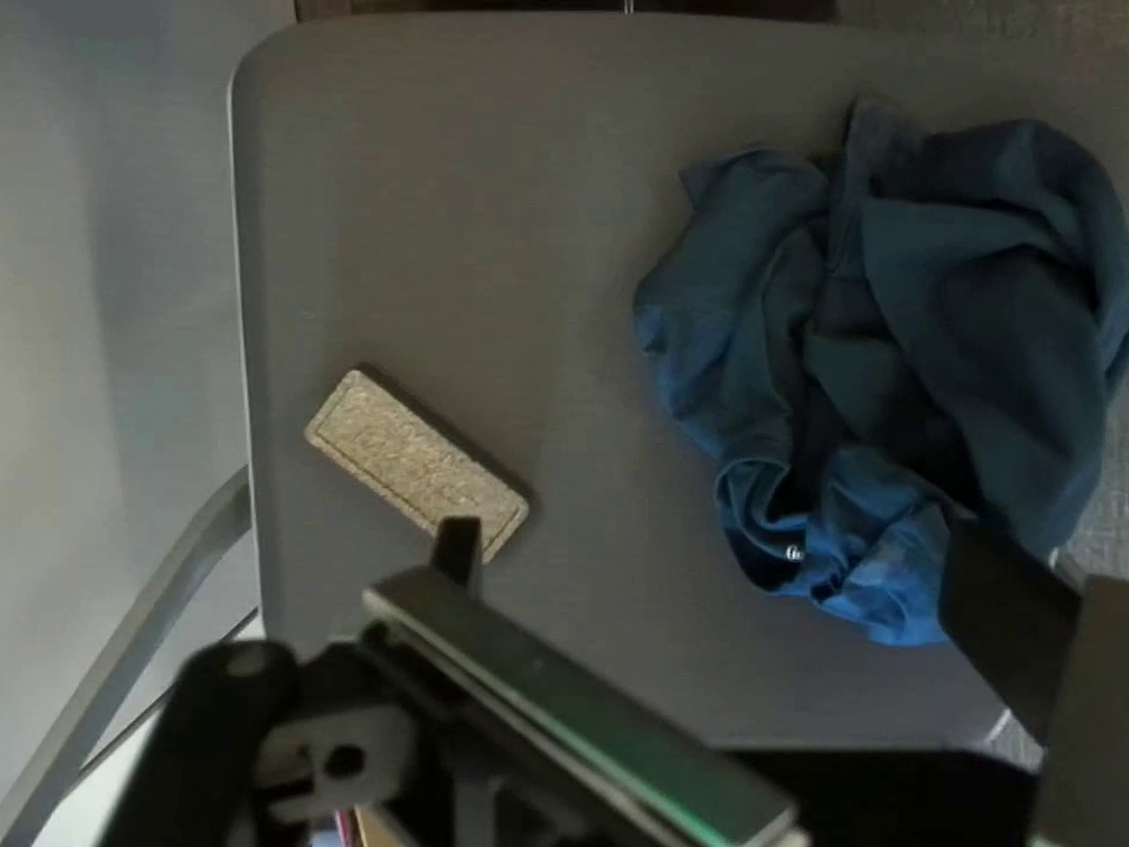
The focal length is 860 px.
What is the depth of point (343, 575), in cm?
53.5
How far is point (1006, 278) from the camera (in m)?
0.380
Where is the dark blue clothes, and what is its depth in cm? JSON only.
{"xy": [889, 317], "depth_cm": 41.7}
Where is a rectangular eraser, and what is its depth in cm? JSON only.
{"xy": [419, 460], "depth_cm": 48.8}
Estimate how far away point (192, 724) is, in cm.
9.1
